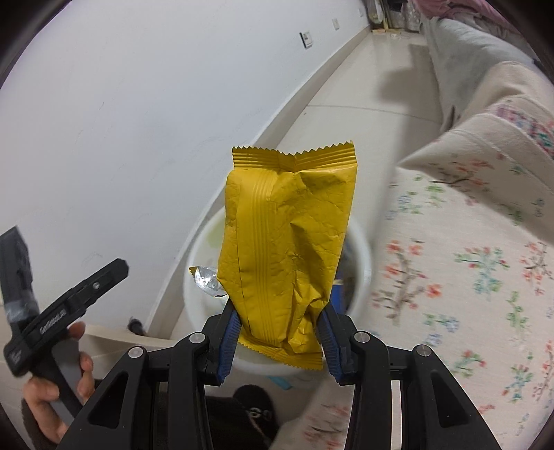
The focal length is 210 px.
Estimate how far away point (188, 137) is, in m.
0.460
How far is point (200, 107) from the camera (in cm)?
45.0
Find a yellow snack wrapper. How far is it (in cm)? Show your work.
Pixel: (289, 249)
Edge pixels: (223, 237), (339, 257)
Apparent size = sqrt((339 - 223)**2 + (257 - 237)**2) = 118 px
Actual size ~ 5.0 cm
Distance from the camera = focal length * actual size / apparent size = 210 * 5.0 / 118 = 8.9 cm
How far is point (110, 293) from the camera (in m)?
0.402
